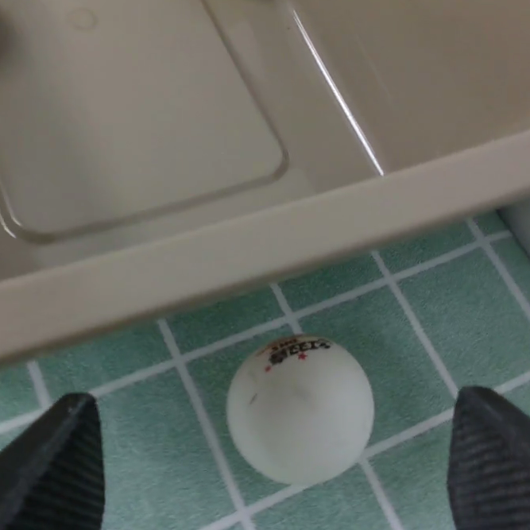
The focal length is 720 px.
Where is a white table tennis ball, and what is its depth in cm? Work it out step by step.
Position in the image: (301, 400)
Opposite edges: (300, 336), (300, 483)
Size in pixels = 483 - 336 = 147 px
Real size ≈ 3.8 cm
Distance from the camera = focal length * real size / size in pixels = 720 * 3.8 / 147 = 18.6 cm
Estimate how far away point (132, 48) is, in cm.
26.3
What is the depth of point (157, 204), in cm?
23.4
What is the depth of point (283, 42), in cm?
27.7
